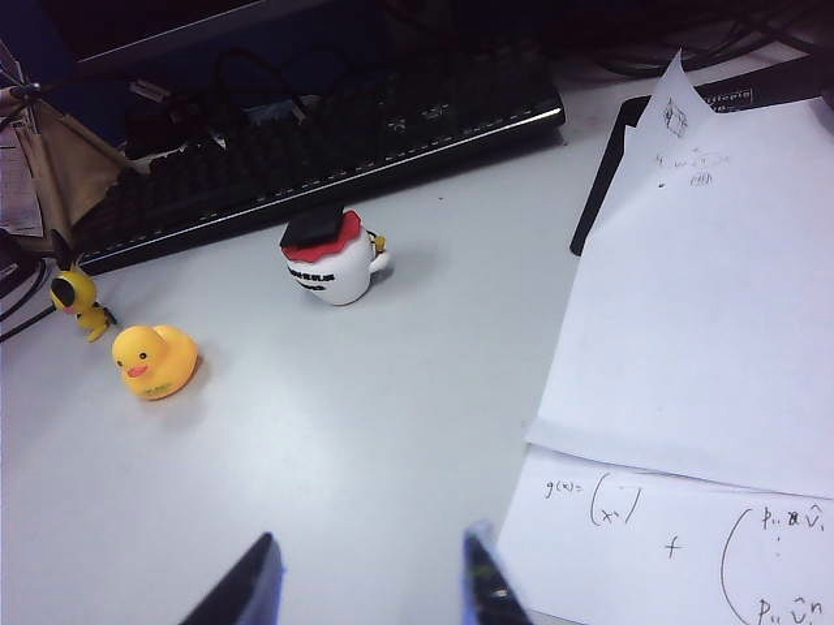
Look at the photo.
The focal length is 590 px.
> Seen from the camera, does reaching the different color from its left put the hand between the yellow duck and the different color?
yes
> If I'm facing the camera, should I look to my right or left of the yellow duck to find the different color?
left
